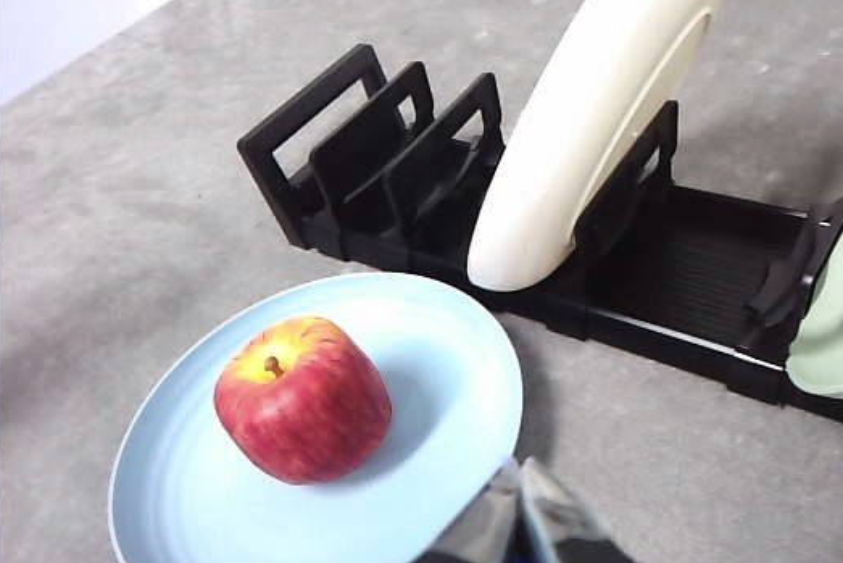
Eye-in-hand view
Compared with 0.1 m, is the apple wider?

No

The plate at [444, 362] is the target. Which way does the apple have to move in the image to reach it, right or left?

Right

